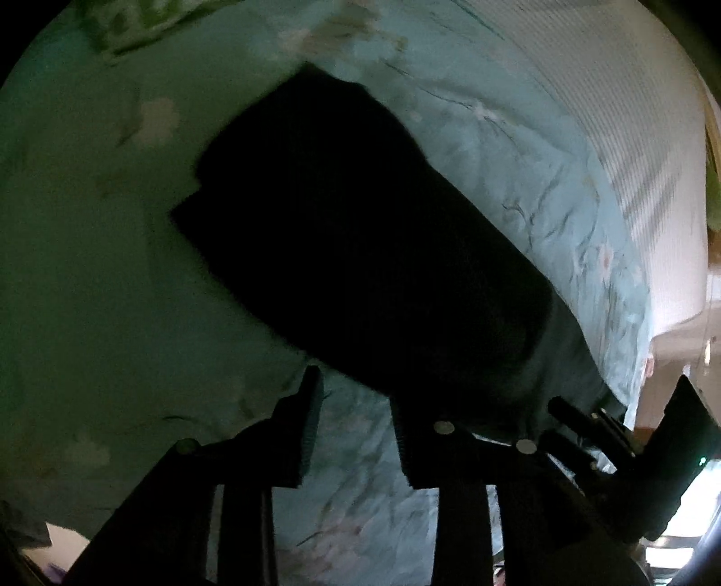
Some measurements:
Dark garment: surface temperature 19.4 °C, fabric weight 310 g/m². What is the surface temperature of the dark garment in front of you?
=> The surface temperature of the dark garment is 19.4 °C.
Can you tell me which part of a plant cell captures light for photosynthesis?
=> Chloroplasts capture the light that a plant cell uses for photosynthesis.
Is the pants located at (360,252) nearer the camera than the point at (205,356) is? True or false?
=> false
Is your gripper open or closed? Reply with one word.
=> Open
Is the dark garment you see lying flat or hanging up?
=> The dark garment is lying flat on the patterned bedding.
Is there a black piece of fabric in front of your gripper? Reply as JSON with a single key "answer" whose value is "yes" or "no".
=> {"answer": "yes"}
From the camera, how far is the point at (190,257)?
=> Roughly 115 mm.
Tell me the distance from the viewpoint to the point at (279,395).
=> Close to 130 mm.
